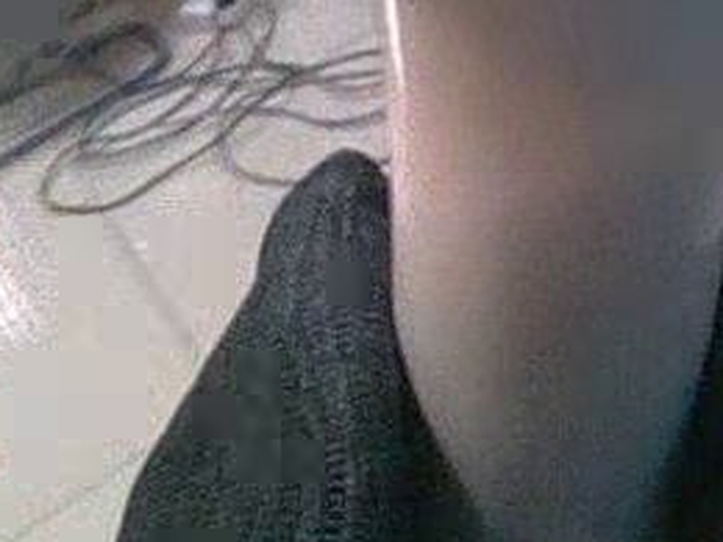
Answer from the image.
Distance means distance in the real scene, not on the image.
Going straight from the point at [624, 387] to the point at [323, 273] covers 1.9 centimetres.
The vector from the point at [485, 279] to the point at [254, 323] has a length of 2.0 centimetres.
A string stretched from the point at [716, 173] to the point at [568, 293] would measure 1.0 centimetres.
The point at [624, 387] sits 6.5 centimetres from the camera.
